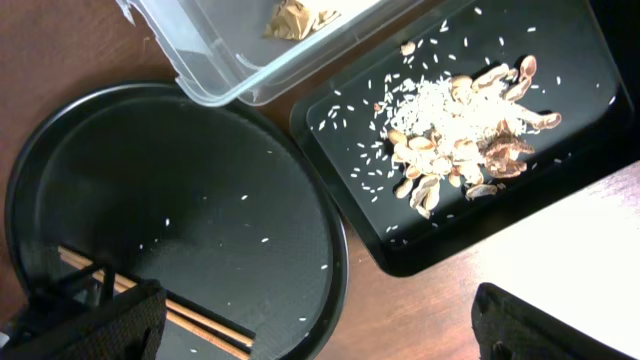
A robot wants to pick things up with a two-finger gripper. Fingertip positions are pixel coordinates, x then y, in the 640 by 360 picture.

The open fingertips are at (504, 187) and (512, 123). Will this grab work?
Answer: Yes

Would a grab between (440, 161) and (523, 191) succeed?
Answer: No

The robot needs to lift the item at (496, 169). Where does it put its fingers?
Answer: [[452, 127], [537, 172]]

